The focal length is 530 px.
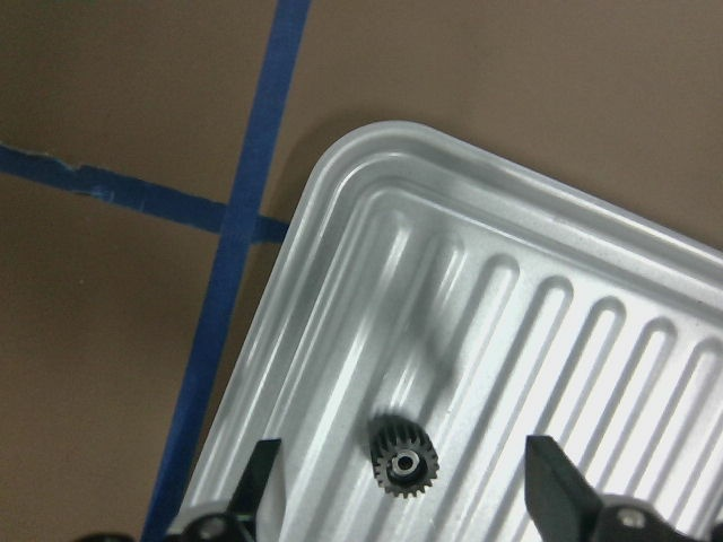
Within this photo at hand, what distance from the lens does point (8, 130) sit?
0.163 m

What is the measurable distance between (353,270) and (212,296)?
4.7 centimetres

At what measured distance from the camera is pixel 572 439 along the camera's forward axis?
0.184 metres

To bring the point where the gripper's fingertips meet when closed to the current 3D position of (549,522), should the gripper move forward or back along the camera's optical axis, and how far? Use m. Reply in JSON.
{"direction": "back", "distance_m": 0.022}

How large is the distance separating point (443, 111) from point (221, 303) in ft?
0.314

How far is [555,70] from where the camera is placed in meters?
0.171

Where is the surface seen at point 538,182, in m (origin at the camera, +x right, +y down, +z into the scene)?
(0.056, -0.028, 0.168)

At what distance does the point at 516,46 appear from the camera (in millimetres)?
169

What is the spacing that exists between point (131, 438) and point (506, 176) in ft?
0.497

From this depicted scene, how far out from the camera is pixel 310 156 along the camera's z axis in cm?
16.9

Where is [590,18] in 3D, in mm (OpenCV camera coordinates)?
(73, -82, 170)

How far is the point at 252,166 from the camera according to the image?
0.169m

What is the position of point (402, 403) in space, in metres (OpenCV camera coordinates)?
(0.013, 0.045, 0.179)

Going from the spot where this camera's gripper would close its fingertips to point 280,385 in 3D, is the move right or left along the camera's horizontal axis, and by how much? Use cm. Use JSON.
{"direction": "left", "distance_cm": 4.0}

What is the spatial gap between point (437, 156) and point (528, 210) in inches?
1.41

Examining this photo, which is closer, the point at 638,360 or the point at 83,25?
the point at 83,25

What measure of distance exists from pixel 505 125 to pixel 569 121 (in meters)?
0.022

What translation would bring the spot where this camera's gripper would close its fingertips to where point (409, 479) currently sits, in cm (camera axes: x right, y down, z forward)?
(0.3, 1.1, 1.3)

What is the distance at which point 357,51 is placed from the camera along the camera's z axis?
167 millimetres

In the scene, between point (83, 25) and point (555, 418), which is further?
point (555, 418)

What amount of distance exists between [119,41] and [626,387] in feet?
0.663

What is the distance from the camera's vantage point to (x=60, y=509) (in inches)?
7.03

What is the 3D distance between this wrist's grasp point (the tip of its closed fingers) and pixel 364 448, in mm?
23

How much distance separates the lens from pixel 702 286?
0.591 ft
